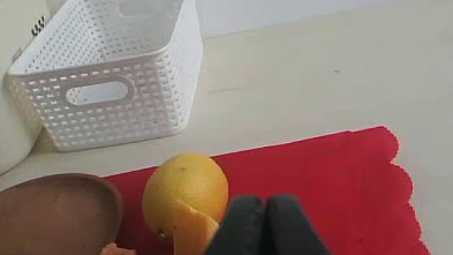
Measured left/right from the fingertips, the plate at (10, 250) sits 17.9 centimetres to the left.
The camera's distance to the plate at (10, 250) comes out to 41.3 centimetres.
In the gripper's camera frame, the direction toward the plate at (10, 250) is down.
